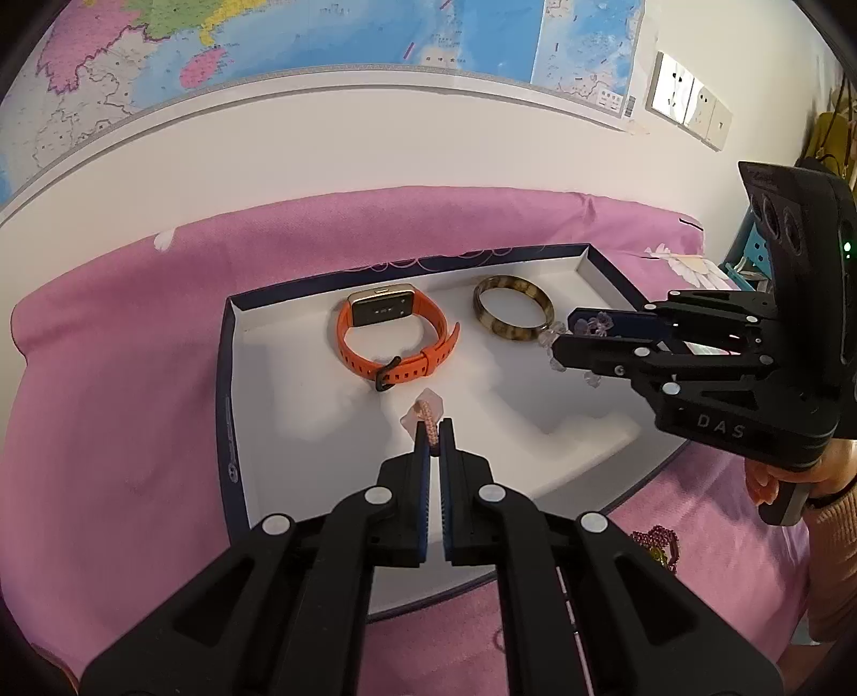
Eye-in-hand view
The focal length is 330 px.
Looking at the picture, what's the actual width of the orange watch?
Answer: 6.8 cm
